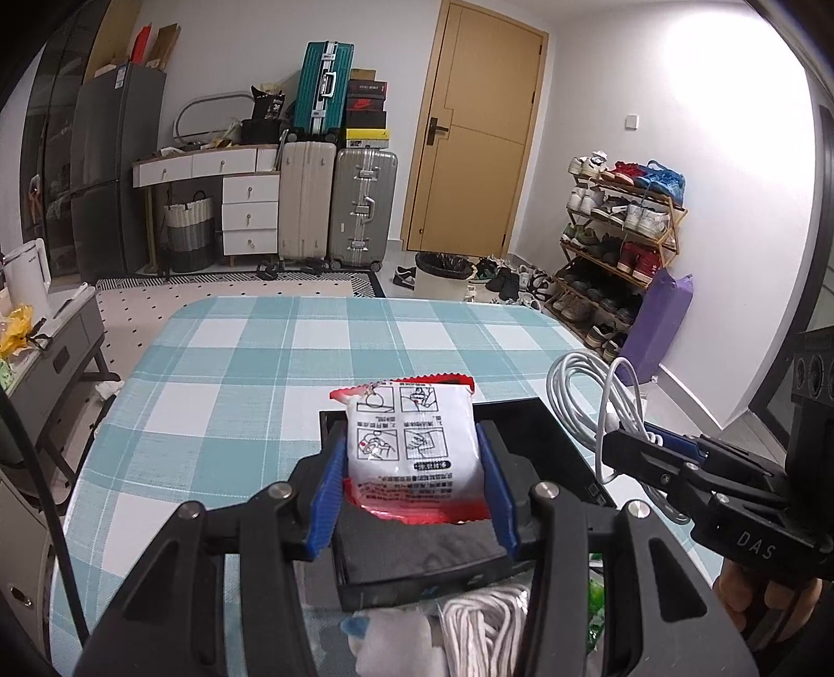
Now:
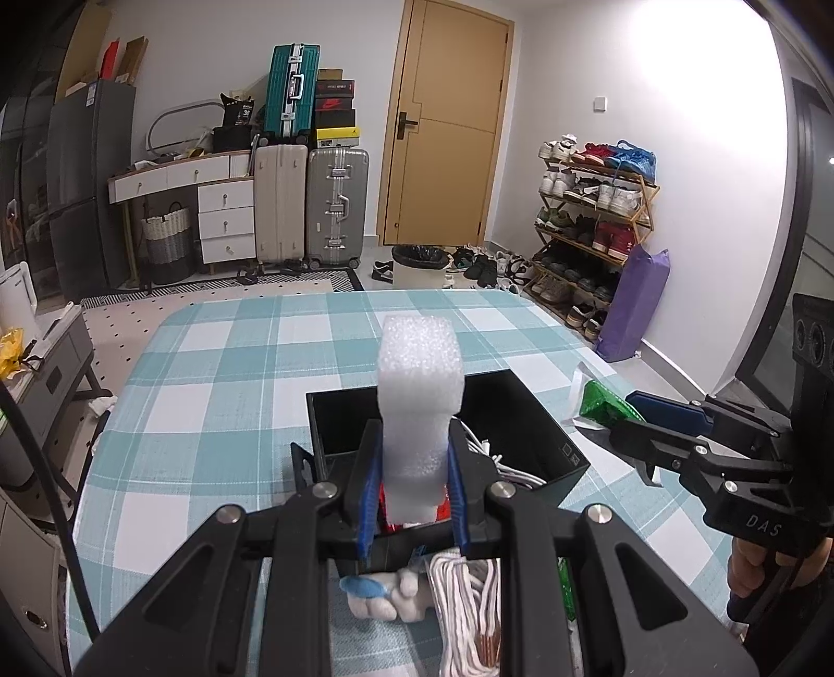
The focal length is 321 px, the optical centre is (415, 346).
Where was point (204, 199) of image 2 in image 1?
[228, 190]
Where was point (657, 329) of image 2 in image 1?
[676, 355]
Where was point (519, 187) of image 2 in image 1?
[547, 201]
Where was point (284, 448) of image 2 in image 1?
[291, 462]
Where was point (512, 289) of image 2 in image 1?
[534, 305]
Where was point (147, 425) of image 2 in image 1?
[148, 423]
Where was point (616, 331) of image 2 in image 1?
[635, 355]
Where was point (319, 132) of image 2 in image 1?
[349, 131]
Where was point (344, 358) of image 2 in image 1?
[361, 369]
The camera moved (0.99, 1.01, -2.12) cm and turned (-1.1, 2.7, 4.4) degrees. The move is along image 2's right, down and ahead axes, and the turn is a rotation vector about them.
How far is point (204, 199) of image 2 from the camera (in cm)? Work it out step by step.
In image 1: (228, 190)
Lens distortion: too large to triangulate
Estimated depth ≈ 137.1 cm
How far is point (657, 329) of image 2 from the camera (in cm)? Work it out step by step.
In image 1: (676, 355)
Lens distortion: too large to triangulate
Estimated depth ≈ 127.0 cm
